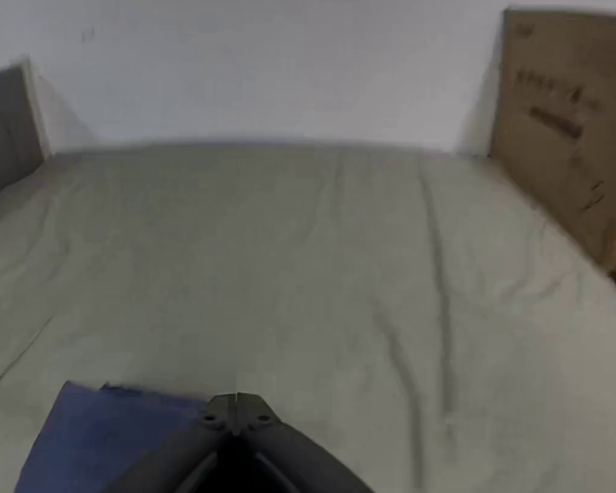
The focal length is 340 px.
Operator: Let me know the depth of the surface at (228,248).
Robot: From the lens, the surface at (228,248) is about 50.2 centimeters away.
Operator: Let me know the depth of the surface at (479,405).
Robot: From the lens, the surface at (479,405) is about 30.7 centimeters away.
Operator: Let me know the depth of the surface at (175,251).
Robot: From the lens, the surface at (175,251) is about 48.7 centimeters away.
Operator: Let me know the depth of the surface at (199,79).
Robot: From the lens, the surface at (199,79) is about 88.5 centimeters away.
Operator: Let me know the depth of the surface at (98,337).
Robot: From the lens, the surface at (98,337) is about 33.5 centimeters away.
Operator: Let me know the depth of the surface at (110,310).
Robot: From the lens, the surface at (110,310) is about 37.4 centimeters away.
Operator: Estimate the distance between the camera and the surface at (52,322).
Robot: The depth at the surface at (52,322) is 34.3 centimeters.
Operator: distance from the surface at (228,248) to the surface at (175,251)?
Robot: The surface at (228,248) and the surface at (175,251) are 8.1 centimeters apart.
